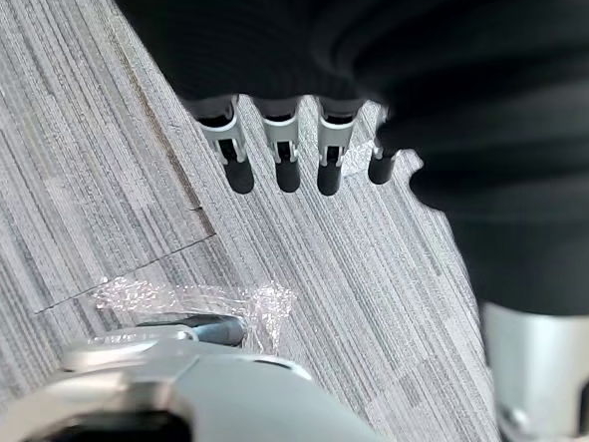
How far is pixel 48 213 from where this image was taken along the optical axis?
0.476m

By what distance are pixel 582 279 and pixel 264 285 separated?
19.76 inches

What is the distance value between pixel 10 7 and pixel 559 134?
0.777m

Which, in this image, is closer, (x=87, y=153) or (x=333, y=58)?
(x=333, y=58)

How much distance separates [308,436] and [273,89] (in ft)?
0.346

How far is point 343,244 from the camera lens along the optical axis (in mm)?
580

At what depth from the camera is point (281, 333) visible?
52.4 centimetres

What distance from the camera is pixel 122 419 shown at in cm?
12.9

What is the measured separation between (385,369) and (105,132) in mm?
649

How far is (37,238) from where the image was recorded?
1.527 feet

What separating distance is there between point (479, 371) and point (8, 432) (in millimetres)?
740

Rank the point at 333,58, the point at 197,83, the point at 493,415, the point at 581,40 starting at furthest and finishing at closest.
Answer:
the point at 493,415 → the point at 197,83 → the point at 333,58 → the point at 581,40

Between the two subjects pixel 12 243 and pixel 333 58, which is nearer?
pixel 333 58

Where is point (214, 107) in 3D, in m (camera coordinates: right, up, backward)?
(-0.028, 0.040, -0.108)

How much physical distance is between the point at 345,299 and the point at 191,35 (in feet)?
1.770

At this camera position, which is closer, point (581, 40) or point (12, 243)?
point (581, 40)

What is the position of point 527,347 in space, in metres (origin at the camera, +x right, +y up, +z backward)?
(0.049, -0.026, -0.060)

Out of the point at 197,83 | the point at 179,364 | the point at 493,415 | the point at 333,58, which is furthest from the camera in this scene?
the point at 493,415

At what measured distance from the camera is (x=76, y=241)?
0.477 meters

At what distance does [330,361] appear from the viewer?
533 millimetres

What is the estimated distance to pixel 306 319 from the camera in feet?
1.762

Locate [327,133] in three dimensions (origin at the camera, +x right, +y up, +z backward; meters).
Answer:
(0.016, 0.041, -0.144)

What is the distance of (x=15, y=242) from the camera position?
0.457 meters
